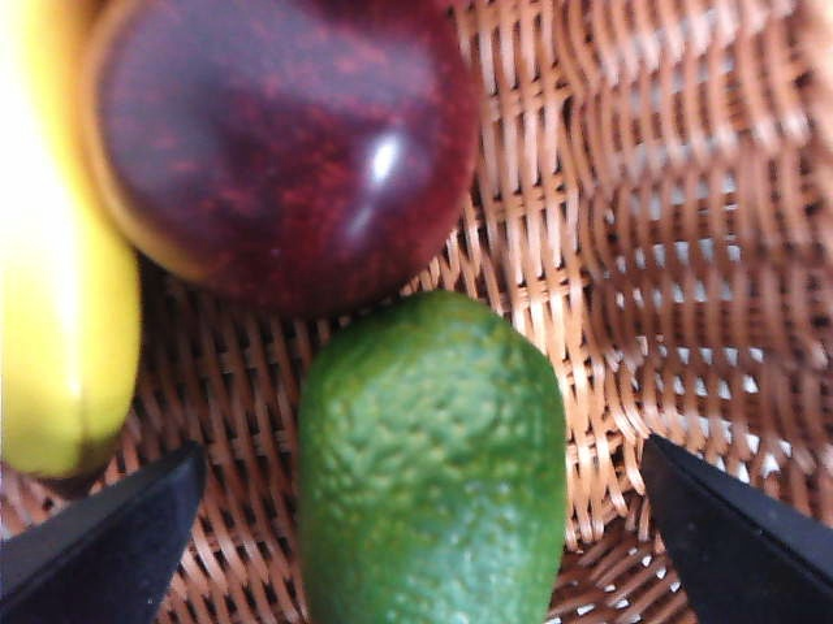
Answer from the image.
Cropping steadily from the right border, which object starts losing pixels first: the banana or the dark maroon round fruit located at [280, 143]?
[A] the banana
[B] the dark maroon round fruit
B
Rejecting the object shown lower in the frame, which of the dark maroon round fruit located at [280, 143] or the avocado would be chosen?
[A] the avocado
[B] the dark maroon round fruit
B
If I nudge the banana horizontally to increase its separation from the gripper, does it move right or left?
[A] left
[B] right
A
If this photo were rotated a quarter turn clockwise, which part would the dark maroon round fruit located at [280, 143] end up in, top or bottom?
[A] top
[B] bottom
A
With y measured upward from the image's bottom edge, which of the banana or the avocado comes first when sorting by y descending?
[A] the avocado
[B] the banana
B
